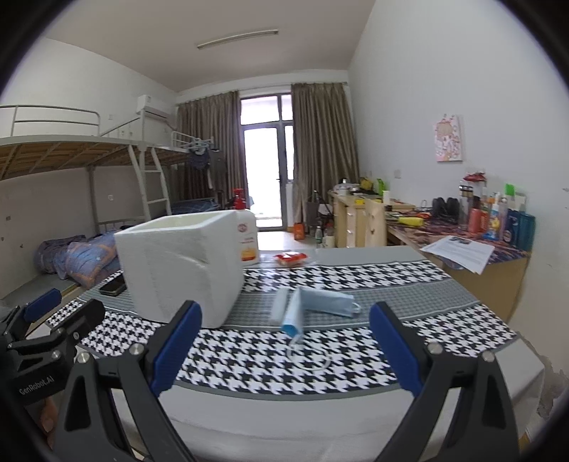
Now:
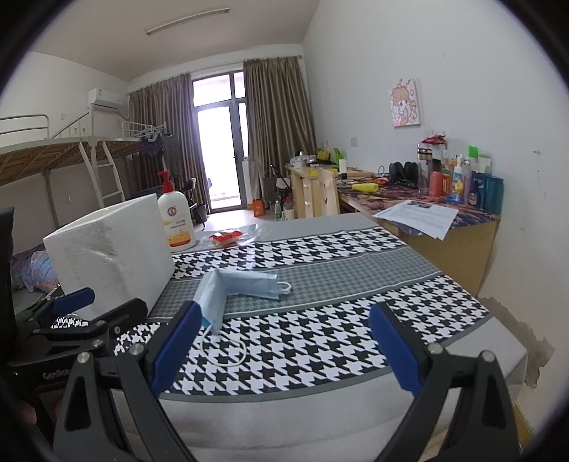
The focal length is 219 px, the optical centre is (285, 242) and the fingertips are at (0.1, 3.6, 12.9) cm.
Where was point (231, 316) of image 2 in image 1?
[310, 329]
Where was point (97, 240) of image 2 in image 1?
[189, 246]
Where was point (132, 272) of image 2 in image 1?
[215, 281]
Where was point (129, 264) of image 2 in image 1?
[214, 273]
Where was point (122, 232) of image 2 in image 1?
[213, 243]
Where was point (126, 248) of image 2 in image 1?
[214, 258]
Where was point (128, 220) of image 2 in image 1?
[219, 231]
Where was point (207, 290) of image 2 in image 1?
[294, 305]
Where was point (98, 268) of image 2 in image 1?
[184, 273]
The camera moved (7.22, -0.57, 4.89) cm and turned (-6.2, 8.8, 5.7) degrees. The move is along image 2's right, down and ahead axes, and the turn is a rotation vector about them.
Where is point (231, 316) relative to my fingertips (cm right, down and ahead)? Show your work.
Same point in image 1: (310, 329)
Lens distortion: too large to triangulate
Estimated depth ≈ 27.5 cm
Right of the camera ≈ -7.2 cm
Down from the camera ≈ 10.0 cm
Offset = (right, down, depth) - fingertips = (-7.2, 10.0, 27.5) - (0.1, 3.6, 12.9) = (-7.3, 6.4, 14.6) cm
Is that point where the fingertips would close? no
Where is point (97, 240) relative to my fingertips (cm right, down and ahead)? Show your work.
Same point in image 1: (189, 246)
Lens distortion: too large to triangulate
Estimated depth ≈ 20.0 cm
Right of the camera ≈ -23.8 cm
Down from the camera ≈ -0.2 cm
Offset = (right, down, depth) - fingertips = (-23.8, -0.2, 20.0) - (0.1, 3.6, 12.9) = (-23.9, -3.8, 7.1) cm
Is that point where the fingertips would close? no
